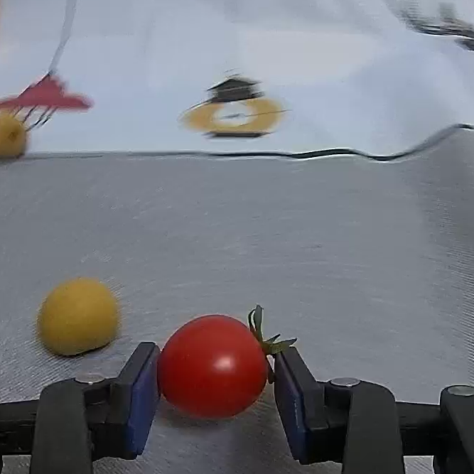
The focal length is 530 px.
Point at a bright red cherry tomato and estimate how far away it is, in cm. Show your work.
Pixel: (214, 364)
Edge pixels: (185, 414), (242, 321)
Size in the image = √((242 - 185)² + (414 - 321)²) = 109 px
True size ≈ 2.9 cm
Depth = focal length · true size / size in the image = 530 · 2.9 / 109 = 14.1 cm
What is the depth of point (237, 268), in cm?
22.4
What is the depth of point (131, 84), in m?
0.372
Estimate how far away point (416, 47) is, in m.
0.397
